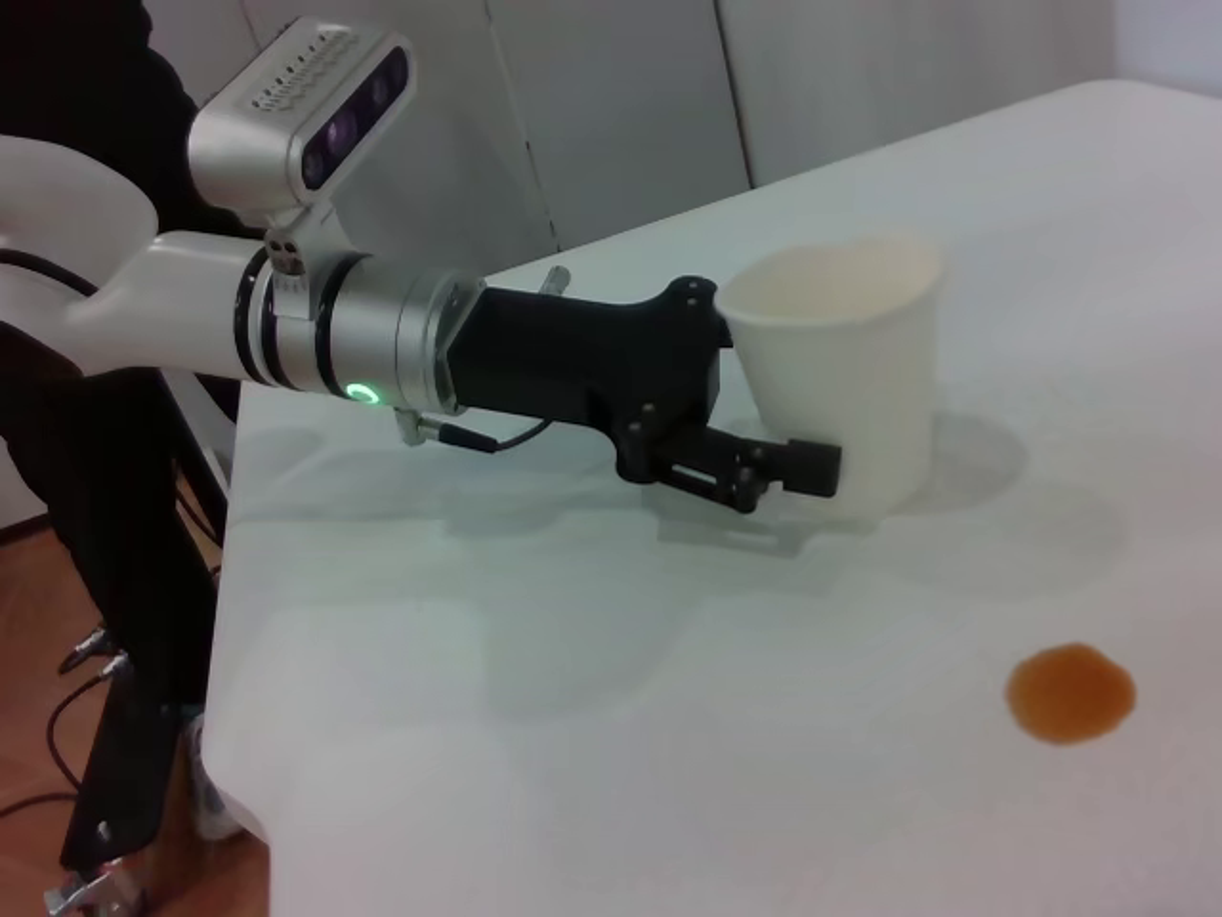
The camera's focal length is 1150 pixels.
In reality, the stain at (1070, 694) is 3.3 centimeters wide.
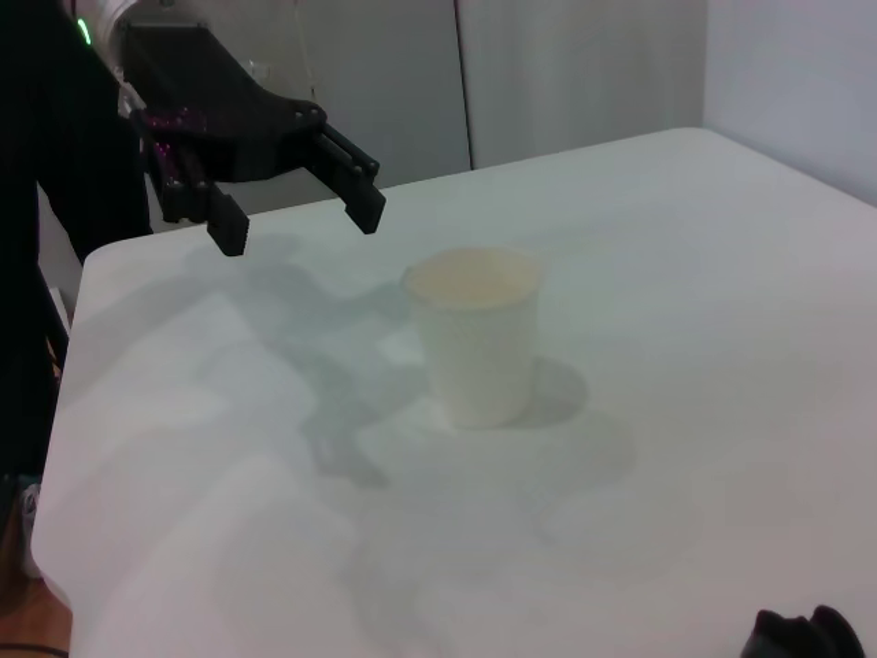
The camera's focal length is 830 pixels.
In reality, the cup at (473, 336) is 6.2 centimeters wide.
